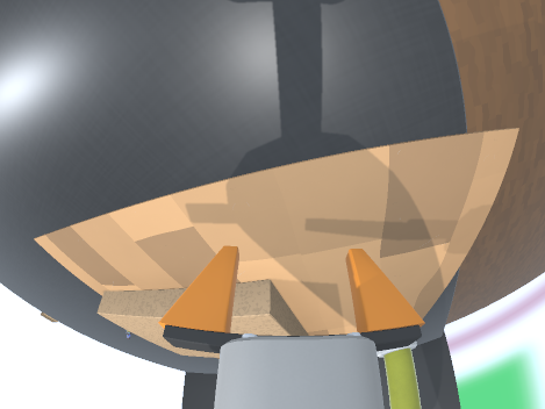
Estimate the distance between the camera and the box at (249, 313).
Approximately 16.7 cm.
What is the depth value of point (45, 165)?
Approximately 10.7 cm.
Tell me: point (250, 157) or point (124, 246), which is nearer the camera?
Point (250, 157).
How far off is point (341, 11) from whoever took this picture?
Approximately 6.4 cm.
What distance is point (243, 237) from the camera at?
Approximately 14.8 cm.
